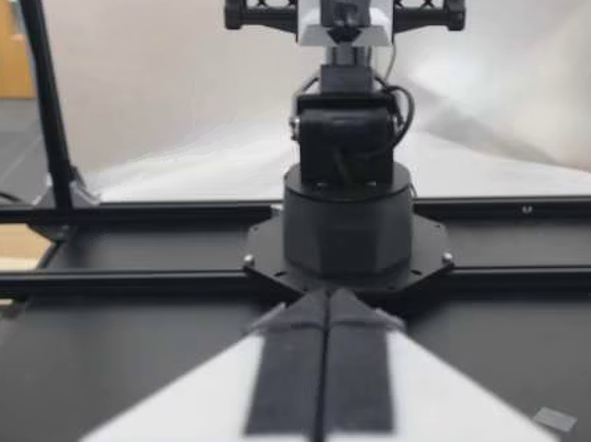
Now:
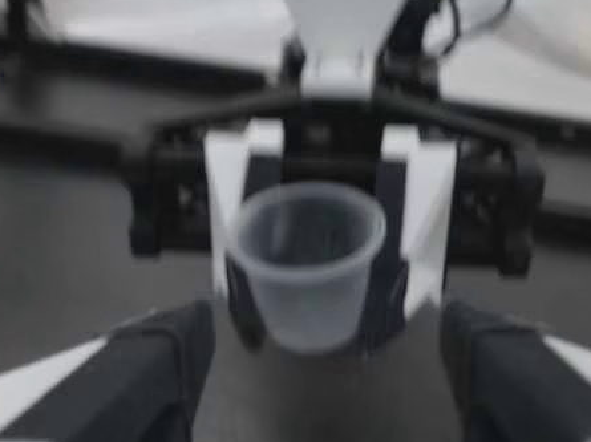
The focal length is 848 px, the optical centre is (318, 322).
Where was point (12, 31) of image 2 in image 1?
[59, 203]
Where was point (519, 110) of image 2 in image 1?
[485, 199]
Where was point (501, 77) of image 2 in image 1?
[465, 175]
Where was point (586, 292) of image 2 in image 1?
[560, 331]
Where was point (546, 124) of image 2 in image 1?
[509, 206]
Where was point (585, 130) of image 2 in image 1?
[542, 206]
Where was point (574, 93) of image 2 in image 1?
[529, 177]
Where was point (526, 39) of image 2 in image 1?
[480, 140]
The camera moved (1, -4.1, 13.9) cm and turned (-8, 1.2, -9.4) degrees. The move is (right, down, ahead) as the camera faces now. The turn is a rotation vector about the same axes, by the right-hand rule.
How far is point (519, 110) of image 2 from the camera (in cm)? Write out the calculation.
Same point in image 1: (485, 199)
Lens distortion: small
Corrected for the turn = (485, 199) rotated by (8, -1.2, 9.4) degrees = (499, 105)
Parallax in x = 499 - 519 = -20 px
Pixels from centre = 499 - 318 = 181 px
Depth = (focal length × move right - pixels from centre × move ahead) / parallax = (848 × 1 - 181 × 13.9) / (-20) = (848 - 2515.9) / (-20) = -1667.9 / (-20) = 83.4 cm
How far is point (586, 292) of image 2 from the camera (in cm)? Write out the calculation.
Same point in image 1: (560, 331)
Lens distortion: small
Corrected for the turn = (560, 331) rotated by (8, -1.2, 9.4) degrees = (547, 251)
Parallax in y = 251 - 292 = -41 px
Pixels from centre = 251 - 322 = -71 px
Depth = (focal length × move down - pixels from centre × move ahead) / parallax = (848 × (-4.1) - (-71) × 13.9) / (-41) = (-3476.8 - (-986.9)) / (-41) = -2489.9 / (-41) = 60.7 cm
